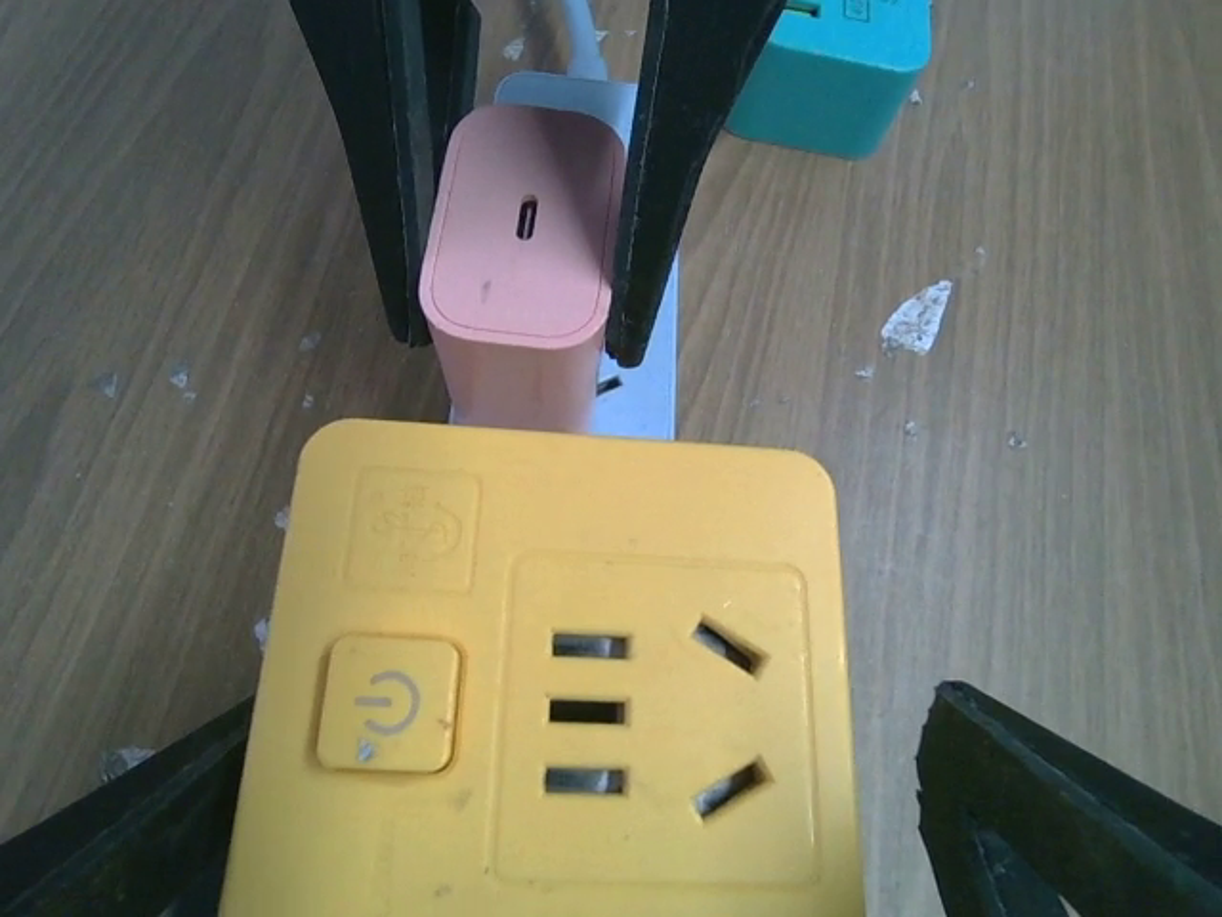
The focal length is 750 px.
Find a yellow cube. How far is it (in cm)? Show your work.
Pixel: (573, 669)
Edges: (262, 668), (846, 668)
Span in the image = 846 - 262 = 584 px
Actual span ≈ 5.8 cm
Distance = focal length * actual span / span in the image = 750 * 5.8 / 584 = 7.4 cm
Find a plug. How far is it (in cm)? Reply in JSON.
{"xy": [520, 268], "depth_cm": 10.8}
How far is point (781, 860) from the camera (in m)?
0.070
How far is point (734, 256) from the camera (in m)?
0.197
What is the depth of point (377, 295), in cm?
18.1
